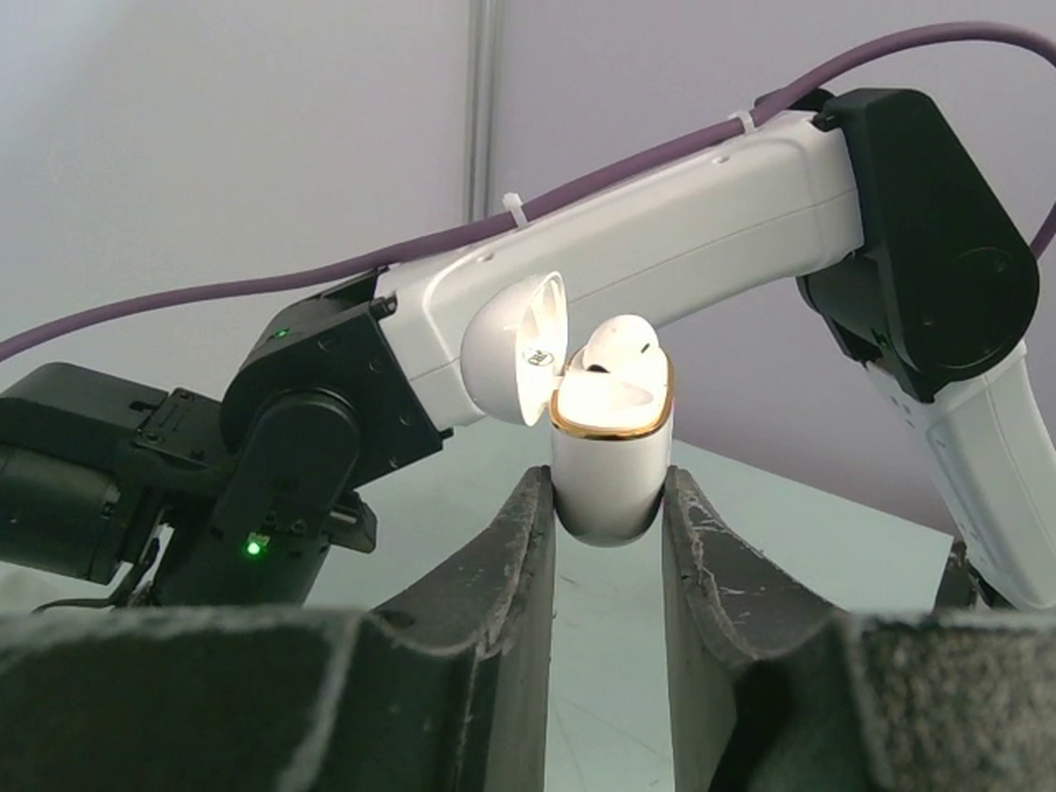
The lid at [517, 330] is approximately 1.9 centimeters in width.
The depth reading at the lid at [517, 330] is 12.1 centimeters.
